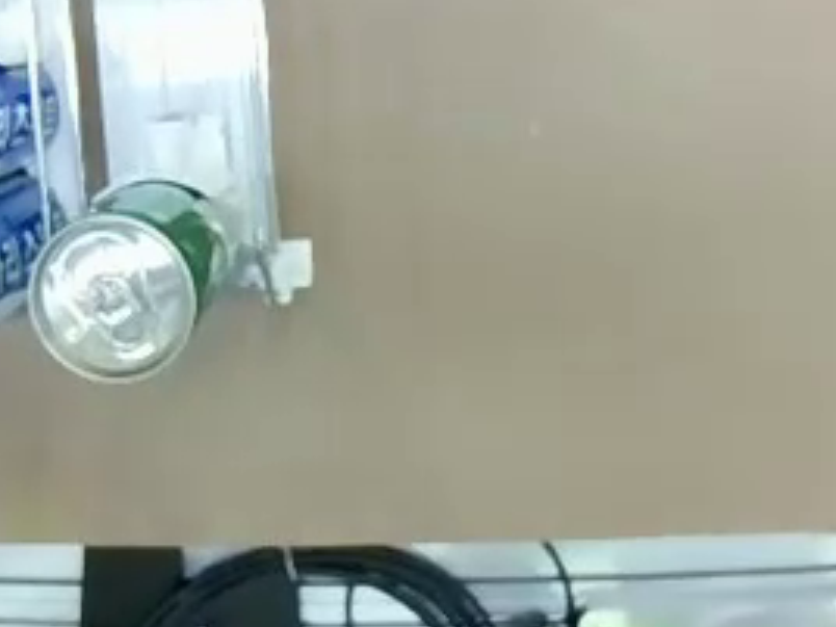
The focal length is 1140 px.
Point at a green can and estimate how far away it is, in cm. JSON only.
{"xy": [129, 276], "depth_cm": 33.4}
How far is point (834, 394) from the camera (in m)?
0.477
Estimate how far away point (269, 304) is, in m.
0.482
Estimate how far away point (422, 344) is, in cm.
48.2
